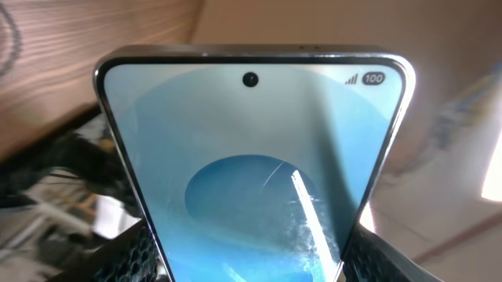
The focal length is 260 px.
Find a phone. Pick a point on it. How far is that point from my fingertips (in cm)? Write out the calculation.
Where the fingertips would meet: at (248, 231), depth ≈ 9.5 cm
Phone: at (253, 126), depth ≈ 6.3 cm
Forward = object depth - fingertip depth = 6.3 - 9.5 = -3.2 cm
Right of the fingertips ≈ 0.2 cm
Down from the fingertips ≈ -3.8 cm
Total distance = √(forward² + right² + down²) = √((-3.2)² + 0.2² + (-3.8)²) = 5.0 cm
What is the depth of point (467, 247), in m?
1.930
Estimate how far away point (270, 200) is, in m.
0.077
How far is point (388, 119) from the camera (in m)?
0.061
